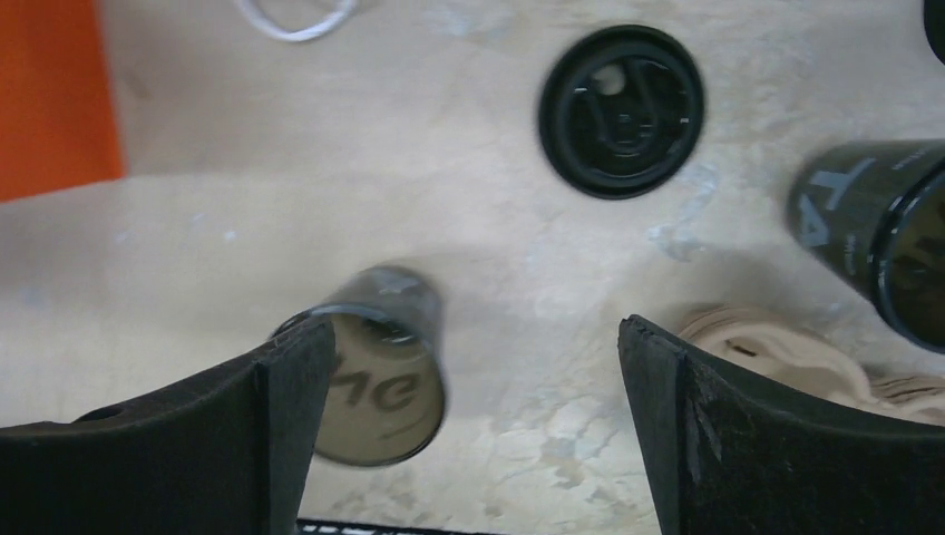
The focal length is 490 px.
Question: Tell me the distance between the black cup located at (867,194) and the black lid located at (621,108).
Answer: 11.4 centimetres.

Question: How much jaw opening does the black lid located at (621,108) require?
Answer: 8.4 centimetres.

Question: Depth-wise, the black cup located at (867,194) or the black lid located at (621,108): which comes first?
Answer: The black cup.

